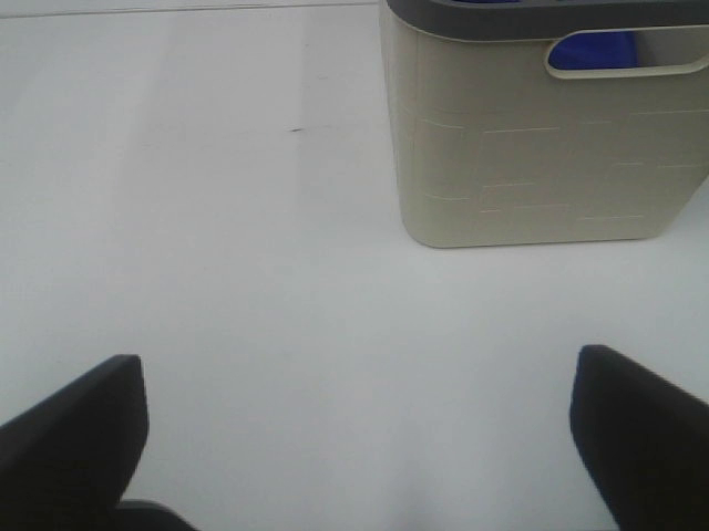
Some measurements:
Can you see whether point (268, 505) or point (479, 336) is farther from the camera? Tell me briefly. As for point (268, 505) and point (479, 336), the farther away is point (479, 336).
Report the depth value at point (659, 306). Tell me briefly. Point (659, 306) has a depth from the camera of 411 mm.
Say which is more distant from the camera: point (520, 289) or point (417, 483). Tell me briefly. Of the two, point (520, 289) and point (417, 483), the farther is point (520, 289).
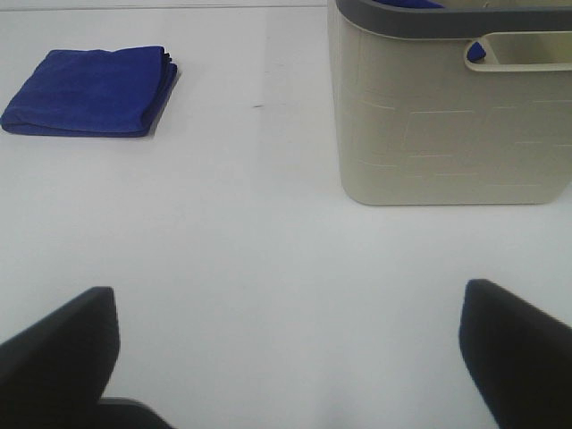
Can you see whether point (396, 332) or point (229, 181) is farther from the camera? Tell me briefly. As for point (396, 332) and point (229, 181), the farther away is point (229, 181).
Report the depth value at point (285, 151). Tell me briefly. Point (285, 151) has a depth from the camera of 506 mm.
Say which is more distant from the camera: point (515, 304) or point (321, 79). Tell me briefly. Of the two, point (515, 304) and point (321, 79), the farther is point (321, 79).
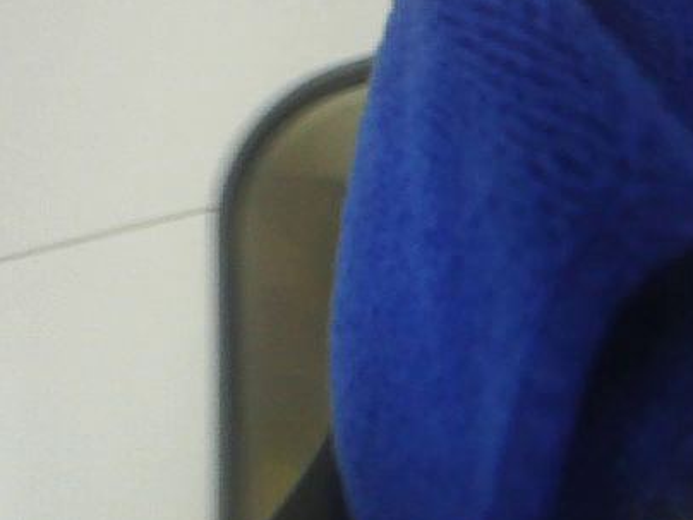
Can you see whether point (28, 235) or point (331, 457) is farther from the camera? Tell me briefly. As for point (28, 235) and point (331, 457), the farther away is point (28, 235).
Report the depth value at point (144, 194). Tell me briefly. Point (144, 194) has a depth from the camera of 578 mm.
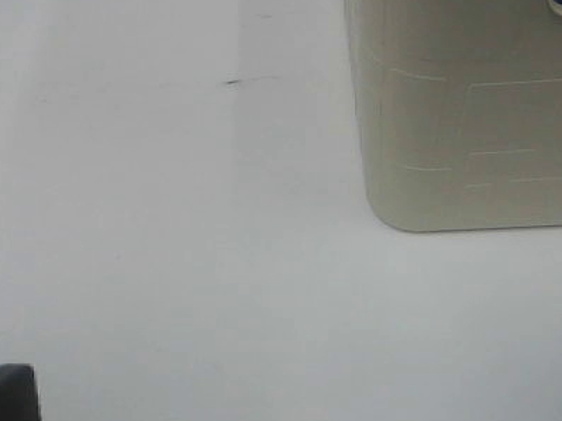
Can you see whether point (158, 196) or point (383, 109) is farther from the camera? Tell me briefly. As for point (158, 196) and point (383, 109), the farther away is point (158, 196).
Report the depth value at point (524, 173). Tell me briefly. Point (524, 173) has a depth from the camera of 397 mm.
